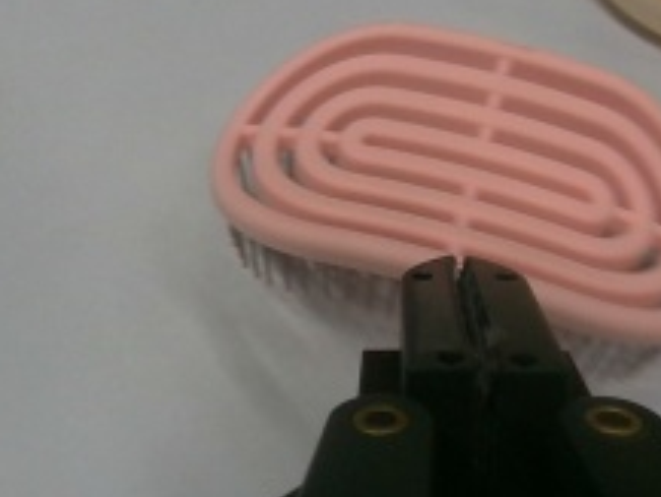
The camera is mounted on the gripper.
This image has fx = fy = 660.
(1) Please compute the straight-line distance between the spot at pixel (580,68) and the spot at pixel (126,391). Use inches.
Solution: ~4.9in
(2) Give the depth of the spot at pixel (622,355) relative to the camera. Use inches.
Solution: ~5.6in
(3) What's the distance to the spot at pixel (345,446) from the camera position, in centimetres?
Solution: ~6.7cm
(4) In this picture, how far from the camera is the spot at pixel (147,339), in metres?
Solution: ~0.154m
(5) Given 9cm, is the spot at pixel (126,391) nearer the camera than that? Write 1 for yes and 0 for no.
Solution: 0
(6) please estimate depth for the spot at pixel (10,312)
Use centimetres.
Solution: ~15.8cm
